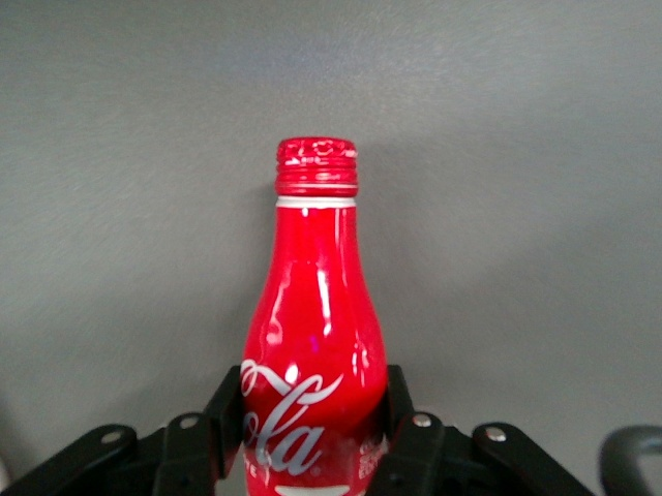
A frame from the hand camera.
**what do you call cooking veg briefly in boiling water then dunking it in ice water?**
blanching

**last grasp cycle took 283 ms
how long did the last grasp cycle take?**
The last grasp cycle took 283 ms.

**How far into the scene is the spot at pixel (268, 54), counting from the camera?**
17.0 cm

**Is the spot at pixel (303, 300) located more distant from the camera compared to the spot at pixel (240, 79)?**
No

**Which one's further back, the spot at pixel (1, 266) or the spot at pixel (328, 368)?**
The spot at pixel (1, 266)

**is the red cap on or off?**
on, looks closed

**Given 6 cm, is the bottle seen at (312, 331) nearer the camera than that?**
No

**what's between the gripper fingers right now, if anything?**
a red Coca-Cola bottle

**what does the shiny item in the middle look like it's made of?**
Looks like glossy painted metal, probably aluminium.

